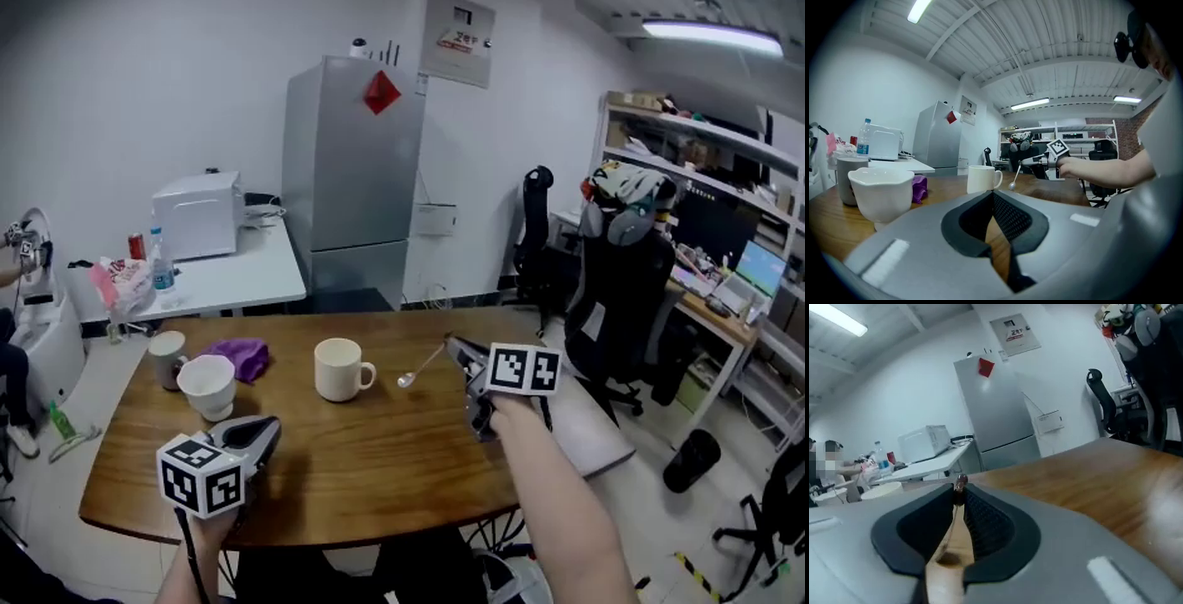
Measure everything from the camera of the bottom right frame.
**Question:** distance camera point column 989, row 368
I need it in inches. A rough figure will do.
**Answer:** 38 in.

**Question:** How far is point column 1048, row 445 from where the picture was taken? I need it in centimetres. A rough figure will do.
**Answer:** 151 cm.

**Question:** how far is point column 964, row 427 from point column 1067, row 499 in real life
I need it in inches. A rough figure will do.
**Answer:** 60 in.

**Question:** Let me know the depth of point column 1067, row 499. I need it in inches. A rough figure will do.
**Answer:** 8 in.

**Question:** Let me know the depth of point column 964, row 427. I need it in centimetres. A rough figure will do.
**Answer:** 160 cm.

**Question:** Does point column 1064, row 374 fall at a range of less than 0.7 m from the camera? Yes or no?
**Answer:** No.

